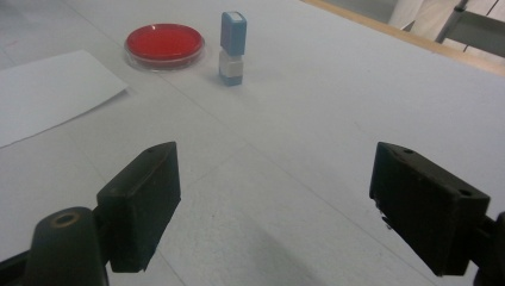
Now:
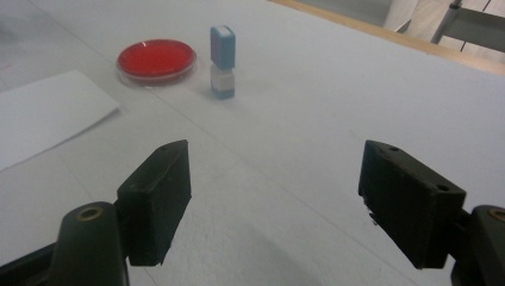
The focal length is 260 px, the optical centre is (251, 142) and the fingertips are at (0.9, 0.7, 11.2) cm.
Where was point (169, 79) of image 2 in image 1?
[177, 63]
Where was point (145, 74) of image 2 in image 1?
[153, 57]
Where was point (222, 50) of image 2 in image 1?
[233, 36]
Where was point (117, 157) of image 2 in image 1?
[124, 137]
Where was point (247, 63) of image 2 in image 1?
[256, 51]
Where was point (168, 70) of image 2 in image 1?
[176, 55]
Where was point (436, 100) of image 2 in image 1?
[439, 97]
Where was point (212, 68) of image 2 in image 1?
[221, 54]
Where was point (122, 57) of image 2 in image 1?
[130, 39]
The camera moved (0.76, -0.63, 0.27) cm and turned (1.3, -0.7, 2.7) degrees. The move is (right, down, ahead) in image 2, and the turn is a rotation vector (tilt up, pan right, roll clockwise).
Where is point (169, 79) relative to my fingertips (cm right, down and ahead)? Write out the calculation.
Same point in image 1: (177, 63)
Lens distortion: small
Without the rotation = (177, 63) rotated by (-1.3, 0.7, -2.7) degrees = (177, 73)
Parallax in x = 177 - 169 = 8 px, too small to triangulate
Depth by eye ≈ 25.2 cm
Right of the camera = (x - centre x) × depth / focal length = (169 - 251) × 25.2 / 260 = -7.9 cm
Down from the camera = (y - centre y) × depth / focal length = (79 - 142) × 25.2 / 260 = -6.1 cm
From the fingertips = (right, down, depth) - fingertips = (-7.9, -6.1, 25.2) - (0.9, 0.7, 11.2) = (-8.8, -6.8, 14.0) cm
Would closing now pinch that exact spot? no
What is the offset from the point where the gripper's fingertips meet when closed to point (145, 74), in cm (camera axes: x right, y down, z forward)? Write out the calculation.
Same point in image 1: (153, 57)
Lens distortion: small
Without the rotation = (153, 57) rotated by (-1.3, 0.7, -2.7) degrees = (154, 68)
Parallax in x = 154 - 145 = 9 px, too small to triangulate
Depth by eye ≈ 24.3 cm
Right of the camera = (x - centre x) × depth / focal length = (145 - 251) × 24.3 / 260 = -9.9 cm
Down from the camera = (y - centre y) × depth / focal length = (74 - 142) × 24.3 / 260 = -6.4 cm
From the fingertips = (right, down, depth) - fingertips = (-9.9, -6.4, 24.3) - (0.9, 0.7, 11.2) = (-10.8, -7.1, 13.1) cm
Would closing now pinch that exact spot? no
